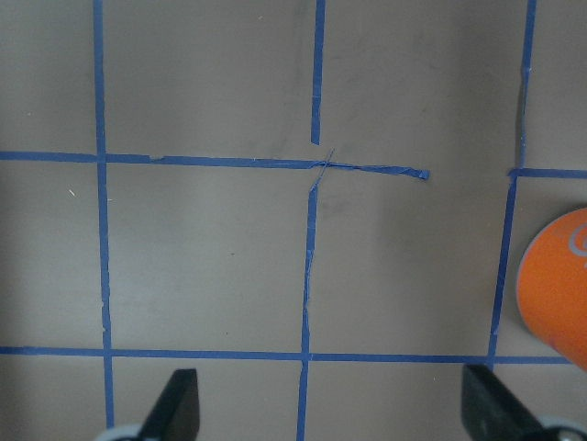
Tell me how far into the scene the surface at column 551, row 60 sits, measured from the camera. (Unit: centimeters) Answer: 48.3 centimetres
Give me the depth of the surface at column 315, row 425. (Unit: centimeters) Answer: 54.8 centimetres
Range to the surface at column 168, row 286, in centimeters? Answer: 51.2 centimetres
What's the z-distance of the surface at column 47, row 242 from the camera, in centimeters? Answer: 50.0 centimetres
I want to know how far the surface at column 561, row 415 is from the camera. (Unit: centimeters) Answer: 55.8 centimetres
Give me the range from the camera to the surface at column 497, row 116. (Unit: centimeters) Answer: 49.2 centimetres
What's the distance between the surface at column 551, row 60 and the surface at column 497, row 116, in centimeters? Answer: 8.6 centimetres
